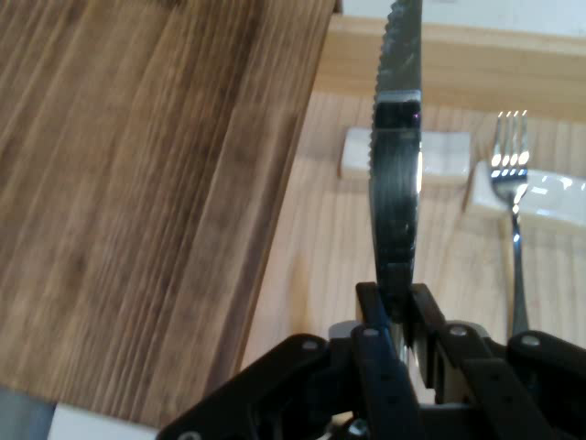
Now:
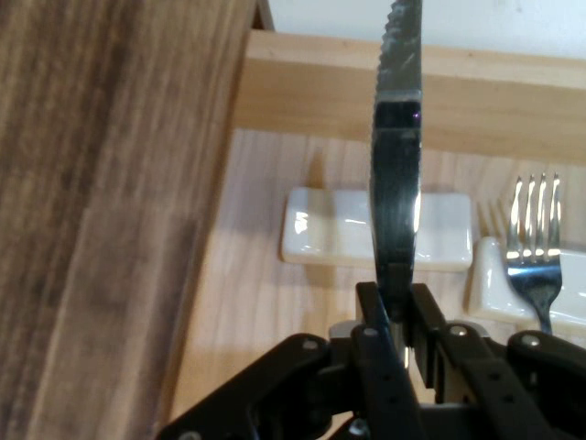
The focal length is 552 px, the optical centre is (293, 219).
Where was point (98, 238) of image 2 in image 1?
[240, 123]
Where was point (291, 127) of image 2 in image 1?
[351, 90]
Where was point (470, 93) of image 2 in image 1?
[469, 58]
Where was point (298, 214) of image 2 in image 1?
[352, 144]
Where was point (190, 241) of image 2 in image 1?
[293, 126]
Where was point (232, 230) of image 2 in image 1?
[306, 157]
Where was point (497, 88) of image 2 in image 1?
[486, 54]
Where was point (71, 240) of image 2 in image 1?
[224, 124]
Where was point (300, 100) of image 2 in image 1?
[359, 65]
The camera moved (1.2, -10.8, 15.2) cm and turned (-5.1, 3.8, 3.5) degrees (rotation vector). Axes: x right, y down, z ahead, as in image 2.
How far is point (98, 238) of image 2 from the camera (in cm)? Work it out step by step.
Match in image 1: (240, 123)
Lens distortion: small
Corrected for the turn = (240, 123) rotated by (5.1, -3.8, -3.5) degrees = (194, 75)
Disparity in y = 75 - 238 = -163 px
Pixels from centre = 75 - 219 = -144 px
Depth = (focal length * move down - pixels from centre * move ahead) / disparity = (552 * (-10.8) - (-144) * 15.2) / (-163) = (-5961.6 - (-2188.8)) / (-163) = -3772.8 / (-163) = 23.1 cm
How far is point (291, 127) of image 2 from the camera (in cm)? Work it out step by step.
Match in image 1: (351, 90)
Lens distortion: small
Corrected for the turn = (351, 90) rotated by (5.1, -3.8, -3.5) degrees = (306, 35)
Disparity in y = 35 - 127 = -92 px
Pixels from centre = 35 - 219 = -184 px
Depth = (focal length * move down - pixels from centre * move ahead) / disparity = (552 * (-10.8) - (-184) * 15.2) / (-92) = (-5961.6 - (-2796.8)) / (-92) = -3164.8 / (-92) = 34.4 cm
